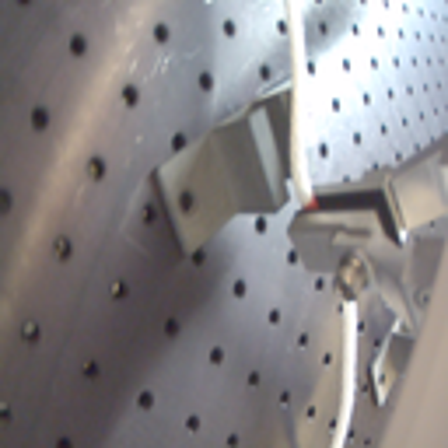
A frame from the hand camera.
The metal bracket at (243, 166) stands 3 centimetres high.
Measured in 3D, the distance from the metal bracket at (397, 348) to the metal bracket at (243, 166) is 16 centimetres.
